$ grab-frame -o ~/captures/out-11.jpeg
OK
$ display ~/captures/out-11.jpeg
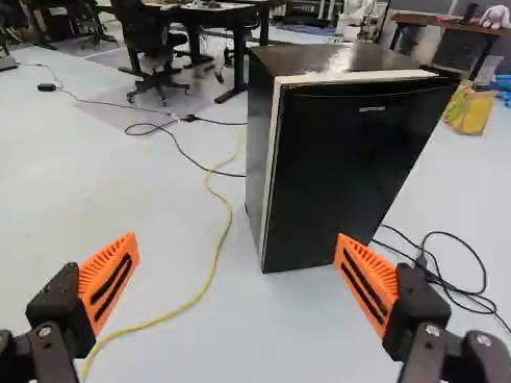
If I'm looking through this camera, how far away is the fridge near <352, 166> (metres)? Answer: 0.78
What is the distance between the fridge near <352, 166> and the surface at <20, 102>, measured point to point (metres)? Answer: 3.28
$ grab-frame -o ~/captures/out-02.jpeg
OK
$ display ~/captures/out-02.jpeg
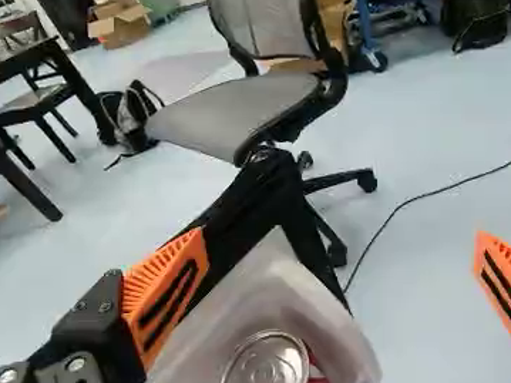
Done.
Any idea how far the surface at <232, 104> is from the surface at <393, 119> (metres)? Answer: 1.00
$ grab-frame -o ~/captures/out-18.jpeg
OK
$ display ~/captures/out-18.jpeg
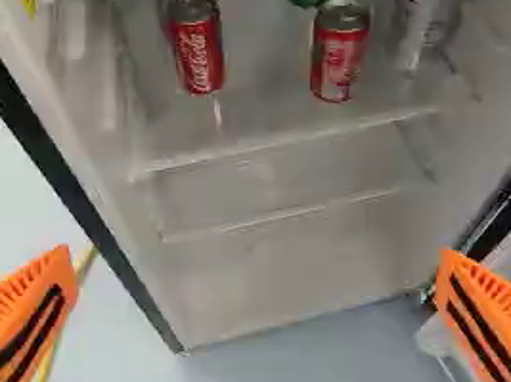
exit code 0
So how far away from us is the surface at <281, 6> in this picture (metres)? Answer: 0.66
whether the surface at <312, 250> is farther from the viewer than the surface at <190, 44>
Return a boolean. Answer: True
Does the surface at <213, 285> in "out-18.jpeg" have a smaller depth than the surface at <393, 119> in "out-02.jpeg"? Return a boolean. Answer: True
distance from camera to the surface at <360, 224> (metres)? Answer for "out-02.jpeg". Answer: 1.23
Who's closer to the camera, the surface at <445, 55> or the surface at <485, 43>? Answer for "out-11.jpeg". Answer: surface at <485, 43>
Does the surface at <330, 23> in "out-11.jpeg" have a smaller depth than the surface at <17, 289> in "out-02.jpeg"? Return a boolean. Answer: False
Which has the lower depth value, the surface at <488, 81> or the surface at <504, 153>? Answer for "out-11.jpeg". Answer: surface at <504, 153>
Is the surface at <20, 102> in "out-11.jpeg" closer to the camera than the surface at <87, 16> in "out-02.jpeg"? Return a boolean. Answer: True
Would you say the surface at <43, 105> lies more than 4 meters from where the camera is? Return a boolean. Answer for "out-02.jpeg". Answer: False
